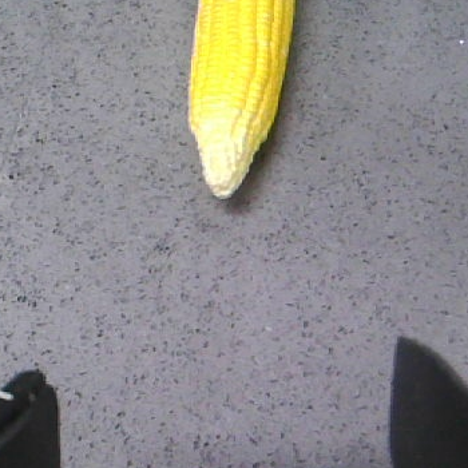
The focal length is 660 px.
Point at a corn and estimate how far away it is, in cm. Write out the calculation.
Position in the image: (242, 31)
Edges: (193, 54), (284, 66)
Apparent size = √((284 − 193)² + (66 − 54)²) = 92 px
Real size ≈ 4.4 cm
Depth = focal length × real size ÷ apparent size = 660 × 4.4 ÷ 92 = 31.6 cm
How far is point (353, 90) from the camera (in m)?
0.350
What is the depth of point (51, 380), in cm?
26.4
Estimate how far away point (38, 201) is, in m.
0.309
